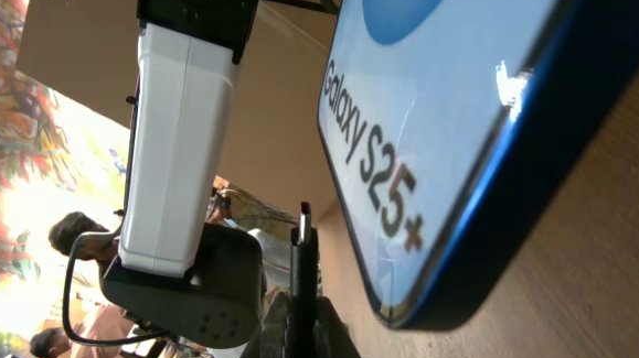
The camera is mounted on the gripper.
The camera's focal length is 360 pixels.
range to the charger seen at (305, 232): 90 mm
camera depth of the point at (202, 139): 227 mm
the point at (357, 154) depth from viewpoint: 58 mm
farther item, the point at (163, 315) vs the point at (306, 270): the point at (163, 315)
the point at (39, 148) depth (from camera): 2311 mm
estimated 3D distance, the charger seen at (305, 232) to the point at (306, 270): 9 mm
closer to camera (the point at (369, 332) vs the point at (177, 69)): the point at (177, 69)
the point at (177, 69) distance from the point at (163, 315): 190 mm
